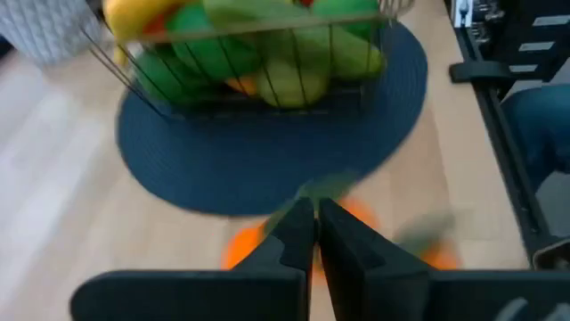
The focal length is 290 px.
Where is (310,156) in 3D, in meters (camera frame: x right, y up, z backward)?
(0.023, 0.007, -0.282)

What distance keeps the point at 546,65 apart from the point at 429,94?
0.34m

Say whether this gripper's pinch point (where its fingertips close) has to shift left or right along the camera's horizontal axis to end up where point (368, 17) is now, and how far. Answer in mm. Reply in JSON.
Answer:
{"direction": "right", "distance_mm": 42}

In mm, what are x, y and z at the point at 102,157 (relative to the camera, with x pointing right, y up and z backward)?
(-212, 7, -329)

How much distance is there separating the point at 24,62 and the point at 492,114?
686 mm

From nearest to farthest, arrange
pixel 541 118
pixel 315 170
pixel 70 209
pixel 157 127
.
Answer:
pixel 315 170 → pixel 70 209 → pixel 157 127 → pixel 541 118

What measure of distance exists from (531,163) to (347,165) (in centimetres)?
41.3

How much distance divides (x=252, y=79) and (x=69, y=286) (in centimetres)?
24.4

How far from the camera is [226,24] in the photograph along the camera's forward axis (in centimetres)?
21.2

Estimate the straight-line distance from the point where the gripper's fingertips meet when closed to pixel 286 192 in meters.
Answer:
0.15

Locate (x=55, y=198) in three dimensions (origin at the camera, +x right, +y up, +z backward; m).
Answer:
(-0.248, -0.038, -0.306)

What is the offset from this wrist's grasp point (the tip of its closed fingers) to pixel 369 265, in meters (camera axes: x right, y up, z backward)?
(0.007, -0.002, 0.050)

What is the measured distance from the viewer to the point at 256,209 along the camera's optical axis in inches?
10.19

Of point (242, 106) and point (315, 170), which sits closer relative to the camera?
point (315, 170)

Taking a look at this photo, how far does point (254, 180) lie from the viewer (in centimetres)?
27.7

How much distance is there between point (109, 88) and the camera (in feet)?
1.32

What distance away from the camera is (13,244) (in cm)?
28.1

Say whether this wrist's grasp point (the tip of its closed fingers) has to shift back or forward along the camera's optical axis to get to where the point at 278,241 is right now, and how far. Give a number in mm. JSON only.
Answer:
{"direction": "back", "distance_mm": 39}

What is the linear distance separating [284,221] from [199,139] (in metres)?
0.26

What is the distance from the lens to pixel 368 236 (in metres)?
0.07

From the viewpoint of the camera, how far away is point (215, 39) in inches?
8.80

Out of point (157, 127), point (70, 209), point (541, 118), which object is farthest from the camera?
point (541, 118)

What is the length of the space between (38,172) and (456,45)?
515 millimetres

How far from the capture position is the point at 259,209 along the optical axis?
25.8 centimetres

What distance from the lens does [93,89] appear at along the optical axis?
16.05 inches

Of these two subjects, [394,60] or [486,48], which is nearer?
[394,60]

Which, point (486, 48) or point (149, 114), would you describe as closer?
point (149, 114)
